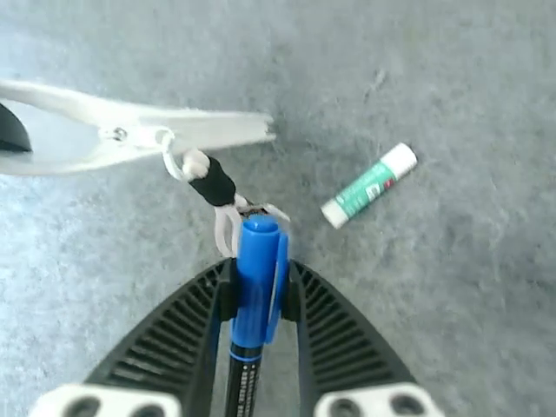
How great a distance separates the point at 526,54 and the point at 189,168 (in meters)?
0.306

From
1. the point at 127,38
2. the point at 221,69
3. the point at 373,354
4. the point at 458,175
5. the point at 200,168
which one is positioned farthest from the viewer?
the point at 127,38

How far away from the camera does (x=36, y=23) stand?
0.549 m

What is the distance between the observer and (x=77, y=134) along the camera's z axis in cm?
44.5

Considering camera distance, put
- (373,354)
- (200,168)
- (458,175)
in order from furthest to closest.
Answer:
1. (458,175)
2. (200,168)
3. (373,354)

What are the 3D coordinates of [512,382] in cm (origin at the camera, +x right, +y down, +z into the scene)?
(14.0, 10.7, 24.3)

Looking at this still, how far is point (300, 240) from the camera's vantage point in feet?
1.028

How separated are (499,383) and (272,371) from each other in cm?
14.8

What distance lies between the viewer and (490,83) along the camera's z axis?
1.060 ft

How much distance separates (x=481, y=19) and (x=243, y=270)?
348 mm

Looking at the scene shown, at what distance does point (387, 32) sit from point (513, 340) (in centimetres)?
28.7

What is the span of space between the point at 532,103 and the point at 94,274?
1.327 ft

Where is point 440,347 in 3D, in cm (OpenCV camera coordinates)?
(10.2, 9.2, 26.0)

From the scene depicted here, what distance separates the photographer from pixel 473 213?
28.5 centimetres

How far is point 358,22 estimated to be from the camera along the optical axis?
0.393m

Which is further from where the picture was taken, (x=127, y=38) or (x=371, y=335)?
(x=127, y=38)

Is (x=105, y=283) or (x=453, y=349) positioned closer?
(x=453, y=349)

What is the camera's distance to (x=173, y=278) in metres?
0.341

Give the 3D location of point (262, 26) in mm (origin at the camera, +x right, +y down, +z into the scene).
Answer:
(-26, -199, 429)

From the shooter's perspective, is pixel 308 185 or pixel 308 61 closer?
pixel 308 185

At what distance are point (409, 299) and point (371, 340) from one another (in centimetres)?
19.3

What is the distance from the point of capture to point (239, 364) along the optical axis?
136 mm

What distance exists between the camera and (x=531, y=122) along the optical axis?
0.985ft
